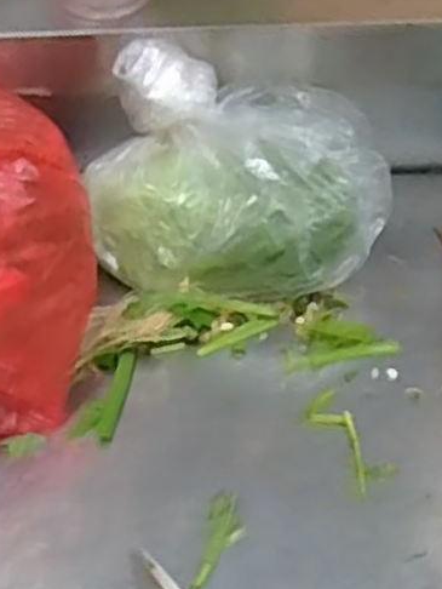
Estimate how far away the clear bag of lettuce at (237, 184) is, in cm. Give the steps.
Edges: (82, 172), (390, 172)
Actual span: about 19.7 cm
Span in pixels = 390 - 82 = 308 px
Focal length: about 910 px
Distance from the camera = focal length * actual span / span in pixels = 910 * 19.7 / 308 = 58.2 cm
